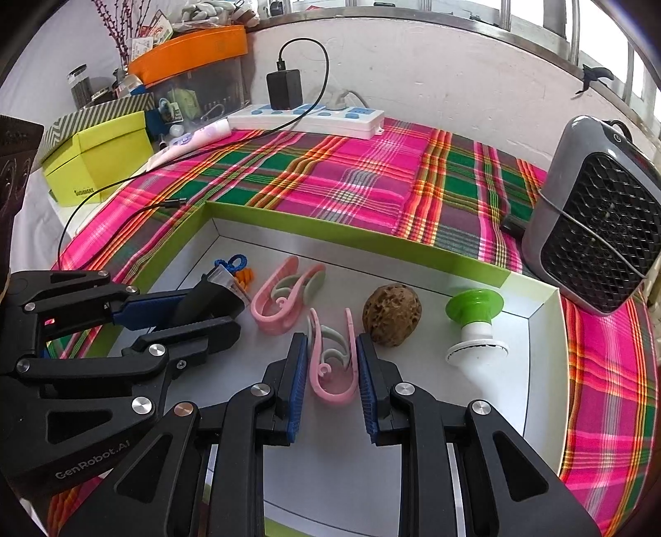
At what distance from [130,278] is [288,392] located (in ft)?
0.603

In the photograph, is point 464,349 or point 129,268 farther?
point 129,268

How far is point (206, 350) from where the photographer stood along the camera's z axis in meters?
0.099

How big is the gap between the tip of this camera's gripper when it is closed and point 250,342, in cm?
4.4

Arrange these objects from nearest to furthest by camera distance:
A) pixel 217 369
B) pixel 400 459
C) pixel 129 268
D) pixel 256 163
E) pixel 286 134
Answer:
pixel 400 459 < pixel 217 369 < pixel 129 268 < pixel 256 163 < pixel 286 134

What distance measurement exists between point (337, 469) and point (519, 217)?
0.258m

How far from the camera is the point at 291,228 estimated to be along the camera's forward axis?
151 millimetres

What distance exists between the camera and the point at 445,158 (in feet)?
0.869

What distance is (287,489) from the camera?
86 millimetres

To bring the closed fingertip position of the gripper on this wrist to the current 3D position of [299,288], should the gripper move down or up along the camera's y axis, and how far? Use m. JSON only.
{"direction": "up", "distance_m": 0.031}

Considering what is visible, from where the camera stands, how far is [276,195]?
0.712ft

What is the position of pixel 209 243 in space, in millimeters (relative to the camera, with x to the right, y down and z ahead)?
(-91, -26, 178)

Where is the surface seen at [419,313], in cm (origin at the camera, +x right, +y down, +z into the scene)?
(4.4, 1.8, 11.7)

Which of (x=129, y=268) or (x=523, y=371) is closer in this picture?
(x=523, y=371)

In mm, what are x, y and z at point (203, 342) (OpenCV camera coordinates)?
(-56, 29, 102)

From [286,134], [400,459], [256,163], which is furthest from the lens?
[286,134]

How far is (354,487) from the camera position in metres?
0.086

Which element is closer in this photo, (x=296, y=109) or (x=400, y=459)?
(x=400, y=459)

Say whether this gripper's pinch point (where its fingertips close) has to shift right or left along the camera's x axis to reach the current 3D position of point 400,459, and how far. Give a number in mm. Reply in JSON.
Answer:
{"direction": "right", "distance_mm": 32}

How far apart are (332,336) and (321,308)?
27 mm

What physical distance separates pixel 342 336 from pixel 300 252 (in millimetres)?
67

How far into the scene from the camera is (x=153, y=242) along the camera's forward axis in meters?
0.195

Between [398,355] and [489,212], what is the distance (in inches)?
6.66

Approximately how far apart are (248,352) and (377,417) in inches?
3.32

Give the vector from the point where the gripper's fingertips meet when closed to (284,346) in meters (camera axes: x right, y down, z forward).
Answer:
(-0.025, 0.000, 0.003)

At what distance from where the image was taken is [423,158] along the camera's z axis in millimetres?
262

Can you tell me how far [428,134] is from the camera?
1.023 feet
